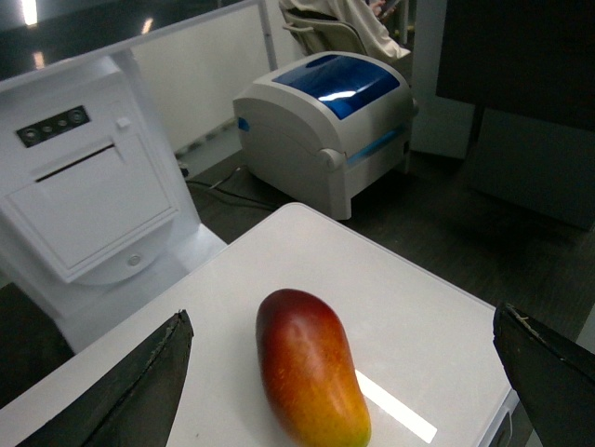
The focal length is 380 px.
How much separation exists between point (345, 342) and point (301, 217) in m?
0.20

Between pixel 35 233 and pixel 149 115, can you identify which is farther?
pixel 149 115

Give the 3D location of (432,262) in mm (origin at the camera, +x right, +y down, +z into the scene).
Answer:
(161, 40, 472)

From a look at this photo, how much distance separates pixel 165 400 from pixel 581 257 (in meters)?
0.53

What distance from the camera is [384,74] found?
0.52 meters

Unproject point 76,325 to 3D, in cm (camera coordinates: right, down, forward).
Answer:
(-23.2, 9.7, 37.6)

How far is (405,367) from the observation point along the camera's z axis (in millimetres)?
288

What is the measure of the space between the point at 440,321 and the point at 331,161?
0.731 feet

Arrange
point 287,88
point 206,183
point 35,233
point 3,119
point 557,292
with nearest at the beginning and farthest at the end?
point 3,119, point 35,233, point 557,292, point 287,88, point 206,183

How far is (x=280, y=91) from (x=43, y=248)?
0.32 meters

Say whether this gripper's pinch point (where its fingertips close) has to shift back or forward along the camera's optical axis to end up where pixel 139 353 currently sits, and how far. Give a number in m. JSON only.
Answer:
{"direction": "back", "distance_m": 0.019}

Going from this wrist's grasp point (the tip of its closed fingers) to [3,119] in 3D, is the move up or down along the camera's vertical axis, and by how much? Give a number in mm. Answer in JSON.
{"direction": "up", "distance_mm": 99}

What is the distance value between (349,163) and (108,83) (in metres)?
0.27

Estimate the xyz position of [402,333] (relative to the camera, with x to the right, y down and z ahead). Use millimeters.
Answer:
(80, 87, 311)

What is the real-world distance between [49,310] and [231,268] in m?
0.19

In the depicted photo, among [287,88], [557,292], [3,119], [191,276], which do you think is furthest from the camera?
[287,88]

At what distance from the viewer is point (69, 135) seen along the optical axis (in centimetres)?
29.2

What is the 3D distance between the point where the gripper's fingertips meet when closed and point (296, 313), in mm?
162

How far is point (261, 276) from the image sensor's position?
374mm

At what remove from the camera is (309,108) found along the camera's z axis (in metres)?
0.45

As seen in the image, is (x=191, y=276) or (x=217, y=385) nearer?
(x=217, y=385)

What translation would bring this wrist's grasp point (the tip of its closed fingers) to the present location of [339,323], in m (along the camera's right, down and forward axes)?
(0.016, 0.044, 0.165)

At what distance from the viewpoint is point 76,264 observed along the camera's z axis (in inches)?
13.19

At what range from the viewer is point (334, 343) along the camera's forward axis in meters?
0.24

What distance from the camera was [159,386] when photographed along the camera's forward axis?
8.2cm

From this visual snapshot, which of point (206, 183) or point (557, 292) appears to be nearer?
point (557, 292)

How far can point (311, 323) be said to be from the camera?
25.1 centimetres
